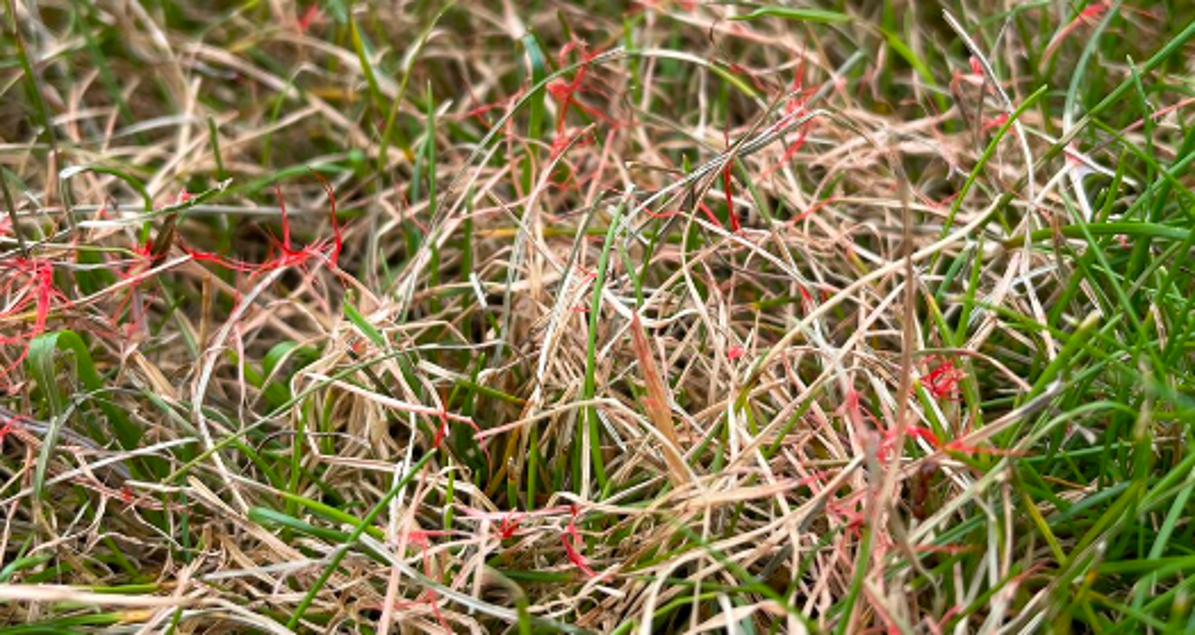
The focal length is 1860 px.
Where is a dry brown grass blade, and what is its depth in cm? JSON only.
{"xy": [658, 406], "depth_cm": 24.5}
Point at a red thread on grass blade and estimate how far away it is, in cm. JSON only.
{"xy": [285, 244], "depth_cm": 28.4}
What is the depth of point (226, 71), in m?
0.35
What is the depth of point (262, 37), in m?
0.35
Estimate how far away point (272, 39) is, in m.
0.35
